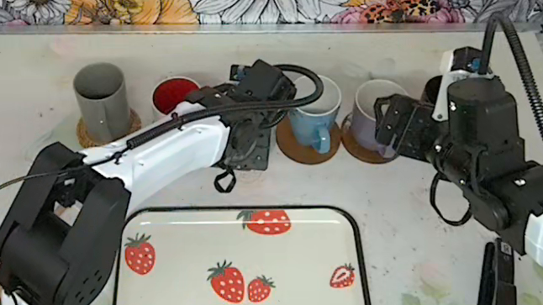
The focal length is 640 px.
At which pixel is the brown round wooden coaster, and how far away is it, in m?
(350, 144), 1.077 m
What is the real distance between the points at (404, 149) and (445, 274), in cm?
26.8
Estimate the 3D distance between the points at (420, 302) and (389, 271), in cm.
5.8
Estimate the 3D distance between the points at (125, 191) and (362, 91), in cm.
57.1
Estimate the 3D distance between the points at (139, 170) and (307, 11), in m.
0.755
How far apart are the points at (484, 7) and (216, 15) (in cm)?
53.3
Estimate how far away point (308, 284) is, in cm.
91.1
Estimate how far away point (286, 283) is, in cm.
91.2
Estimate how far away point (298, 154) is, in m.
1.050
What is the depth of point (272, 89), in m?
0.802
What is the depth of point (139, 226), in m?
0.946
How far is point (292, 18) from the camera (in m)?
1.286
